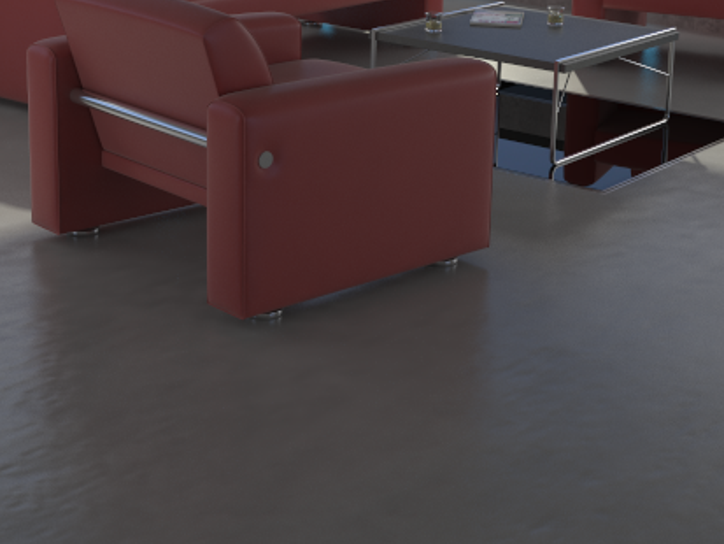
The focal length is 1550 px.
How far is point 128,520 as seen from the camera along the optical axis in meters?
3.49

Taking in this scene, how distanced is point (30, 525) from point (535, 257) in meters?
2.22

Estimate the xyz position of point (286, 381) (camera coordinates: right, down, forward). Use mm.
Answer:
(-197, 287, 4201)

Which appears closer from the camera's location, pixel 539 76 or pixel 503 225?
pixel 503 225

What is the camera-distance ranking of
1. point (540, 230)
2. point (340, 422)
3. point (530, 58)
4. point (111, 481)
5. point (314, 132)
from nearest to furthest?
point (111, 481), point (340, 422), point (314, 132), point (540, 230), point (530, 58)

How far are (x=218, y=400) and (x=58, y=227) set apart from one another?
1.36 meters

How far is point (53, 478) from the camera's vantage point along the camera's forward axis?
3676mm

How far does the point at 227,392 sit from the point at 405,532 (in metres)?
0.86

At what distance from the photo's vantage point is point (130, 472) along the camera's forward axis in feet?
12.2

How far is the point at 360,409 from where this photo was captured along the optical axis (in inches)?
159

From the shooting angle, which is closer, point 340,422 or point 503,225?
point 340,422

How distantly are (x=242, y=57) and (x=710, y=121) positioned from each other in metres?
3.20

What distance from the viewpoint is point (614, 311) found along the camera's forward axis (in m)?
4.72

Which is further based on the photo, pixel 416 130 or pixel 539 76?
pixel 539 76

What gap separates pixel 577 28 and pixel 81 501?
3.95 metres

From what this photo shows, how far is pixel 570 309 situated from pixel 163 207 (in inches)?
60.4

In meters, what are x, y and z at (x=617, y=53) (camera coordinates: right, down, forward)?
(1.07, -0.91, 6.42)

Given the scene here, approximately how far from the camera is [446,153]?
4.86 meters

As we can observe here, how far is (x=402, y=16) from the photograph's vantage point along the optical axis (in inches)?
334

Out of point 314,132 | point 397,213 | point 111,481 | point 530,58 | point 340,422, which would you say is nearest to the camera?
point 111,481

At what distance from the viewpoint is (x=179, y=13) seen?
14.7 ft

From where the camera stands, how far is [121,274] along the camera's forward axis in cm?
496

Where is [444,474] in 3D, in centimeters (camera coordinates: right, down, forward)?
(20, 47, 371)
